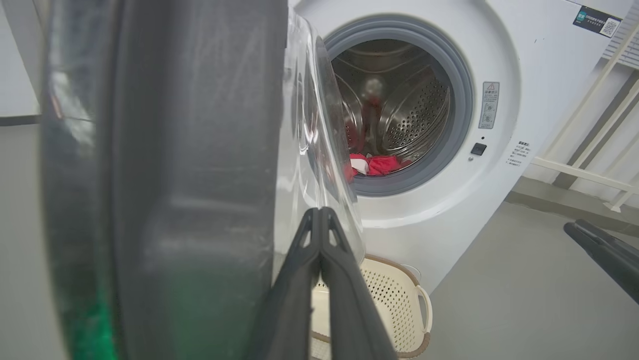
Is the gap between the camera and the spot at pixel (473, 54) smaller than 20 cm? Answer yes or no.
Answer:
No.
Depth reading at the spot at pixel (491, 48), in centimeters?
Answer:
37.1 cm.
Give the depth of the spot at pixel (495, 317) relative to the camera. (in centimeters)
Answer:
72.5 cm.
Which is at a greater distance from the camera, the spot at pixel (580, 207) or the spot at pixel (505, 119)?
Answer:
The spot at pixel (580, 207).
Depth check: which is nearer the camera, the spot at pixel (487, 121) or the spot at pixel (544, 216)?
Answer:
The spot at pixel (487, 121).
Can you measure the spot at pixel (580, 207) to the spot at pixel (544, 216), in centimeters?
Answer:
20.9 cm.
